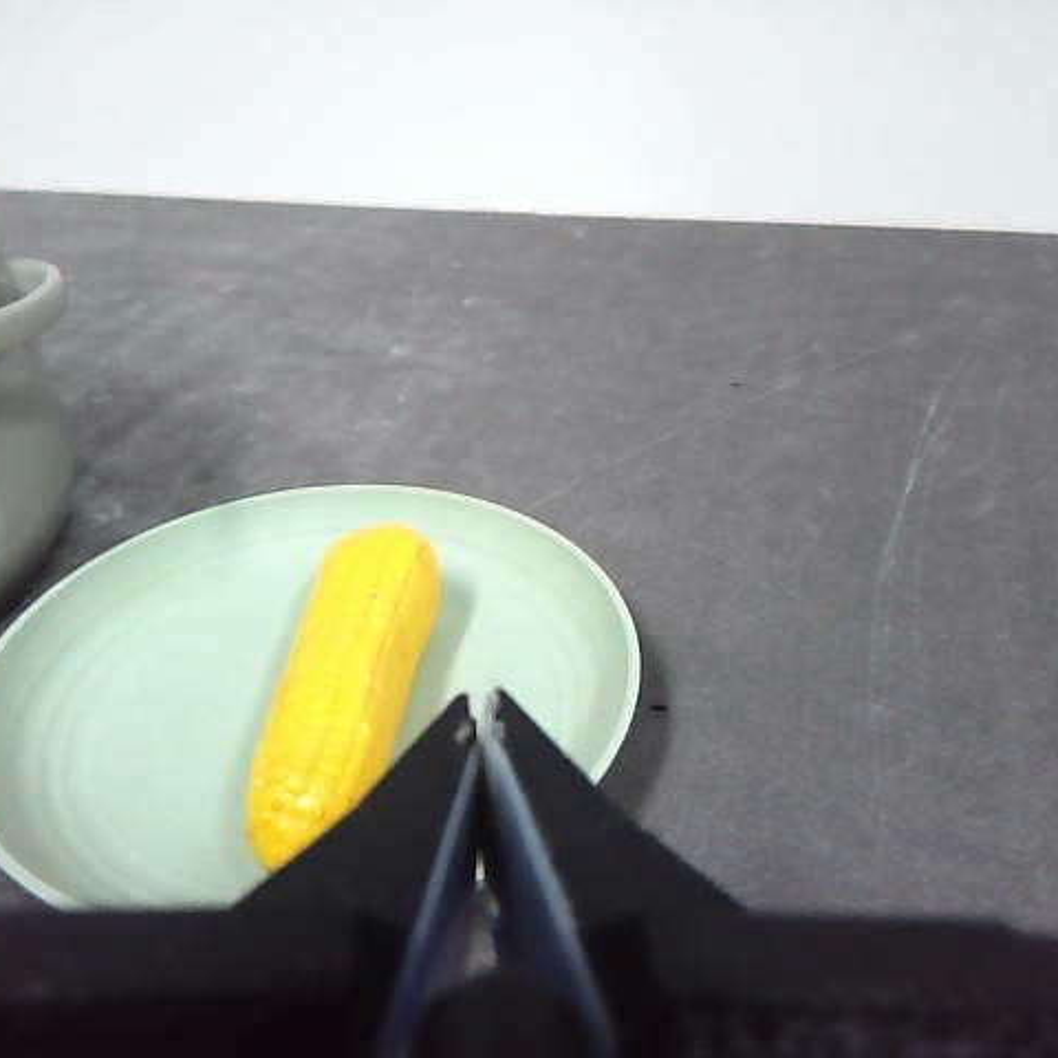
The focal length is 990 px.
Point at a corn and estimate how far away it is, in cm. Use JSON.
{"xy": [369, 616], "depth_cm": 29.9}
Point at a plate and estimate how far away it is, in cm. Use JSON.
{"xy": [115, 706], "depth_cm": 31.9}
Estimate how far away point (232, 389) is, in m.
0.535
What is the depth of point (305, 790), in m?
0.250
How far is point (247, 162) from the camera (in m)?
0.839
